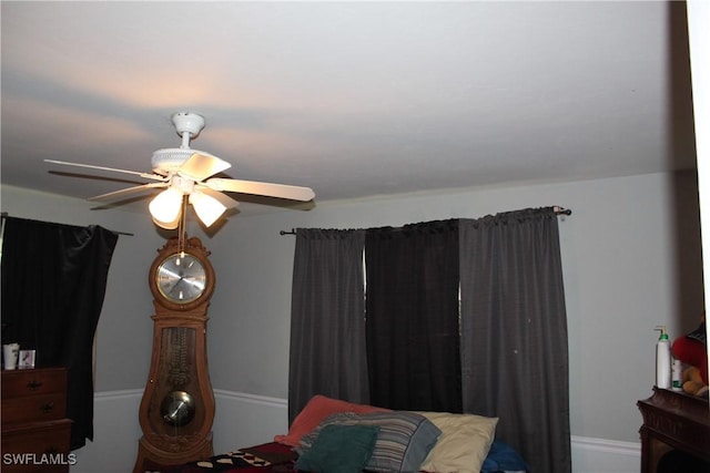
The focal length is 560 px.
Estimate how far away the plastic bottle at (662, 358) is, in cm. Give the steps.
Endpoints: (663, 326), (663, 389)
Physical size ≈ 31.6 cm
Apparent size = 389 - 326 = 63 px
Depth = focal length · physical size / apparent size = 560 · 31.6 / 63 = 280.9 cm
